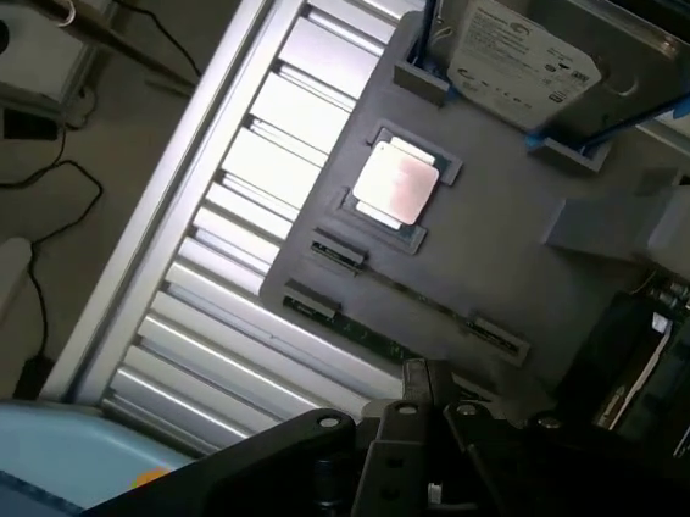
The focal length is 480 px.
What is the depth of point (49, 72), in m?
1.015
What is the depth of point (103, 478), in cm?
27.1
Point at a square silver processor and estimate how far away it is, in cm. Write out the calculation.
Position in the image: (399, 176)
Edge pixels: (378, 219), (414, 146)
Apparent span = √((414 − 378)² + (219 − 146)²) = 81 px
Real span ≈ 4.9 cm
Distance from the camera = focal length × real span / apparent span = 480 × 4.9 / 81 = 29.0 cm
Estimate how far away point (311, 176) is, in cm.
30.6
